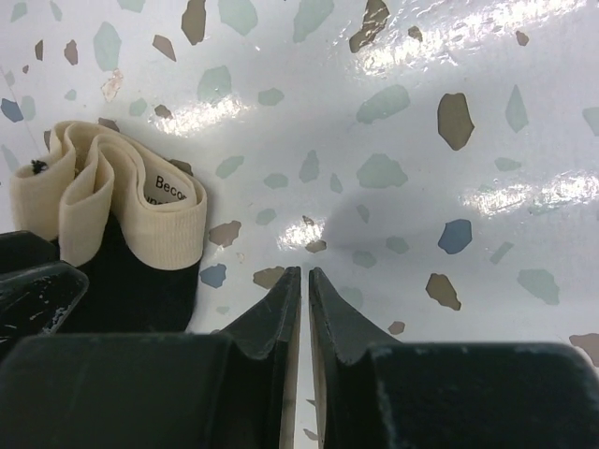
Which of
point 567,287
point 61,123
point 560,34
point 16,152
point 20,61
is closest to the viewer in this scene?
point 560,34

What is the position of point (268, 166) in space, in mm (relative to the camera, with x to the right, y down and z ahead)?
(-17, -29, 166)

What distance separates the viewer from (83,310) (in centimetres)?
17.5

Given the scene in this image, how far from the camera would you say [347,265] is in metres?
0.170

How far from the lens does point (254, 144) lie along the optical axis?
0.164 m

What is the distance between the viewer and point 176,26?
15.7cm

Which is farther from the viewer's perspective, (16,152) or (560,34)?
(16,152)

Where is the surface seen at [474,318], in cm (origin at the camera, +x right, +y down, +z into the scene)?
(7.3, 3.8, 15.9)

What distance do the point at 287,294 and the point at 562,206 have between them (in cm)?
10.7

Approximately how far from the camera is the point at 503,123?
0.433 feet

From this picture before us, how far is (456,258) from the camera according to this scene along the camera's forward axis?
0.153m

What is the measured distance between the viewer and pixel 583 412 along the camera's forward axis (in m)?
0.030

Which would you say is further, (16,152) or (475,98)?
(16,152)

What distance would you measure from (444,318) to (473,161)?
7.0 cm

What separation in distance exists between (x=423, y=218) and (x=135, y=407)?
138 millimetres

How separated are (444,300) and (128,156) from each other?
0.518 ft

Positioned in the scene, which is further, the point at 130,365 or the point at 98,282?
the point at 98,282

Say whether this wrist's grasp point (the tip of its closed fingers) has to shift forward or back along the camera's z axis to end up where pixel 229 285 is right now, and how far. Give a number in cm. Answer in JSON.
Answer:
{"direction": "forward", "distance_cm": 4.6}

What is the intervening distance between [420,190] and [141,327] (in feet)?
0.500

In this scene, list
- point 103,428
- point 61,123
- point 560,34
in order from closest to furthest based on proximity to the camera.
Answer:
point 103,428 < point 560,34 < point 61,123

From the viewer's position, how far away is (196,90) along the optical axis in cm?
16.4

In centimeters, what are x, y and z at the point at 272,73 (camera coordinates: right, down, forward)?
(-1.4, -6.5, 15.1)

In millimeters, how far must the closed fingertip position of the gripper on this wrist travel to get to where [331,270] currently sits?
27

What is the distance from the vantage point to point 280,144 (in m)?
0.161

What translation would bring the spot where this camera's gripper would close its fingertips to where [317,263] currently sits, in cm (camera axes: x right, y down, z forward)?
(0.6, -0.2, 2.5)

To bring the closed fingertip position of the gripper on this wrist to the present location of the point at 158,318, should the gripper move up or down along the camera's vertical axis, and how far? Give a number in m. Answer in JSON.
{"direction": "down", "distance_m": 0.028}

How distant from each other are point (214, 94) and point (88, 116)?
0.076m
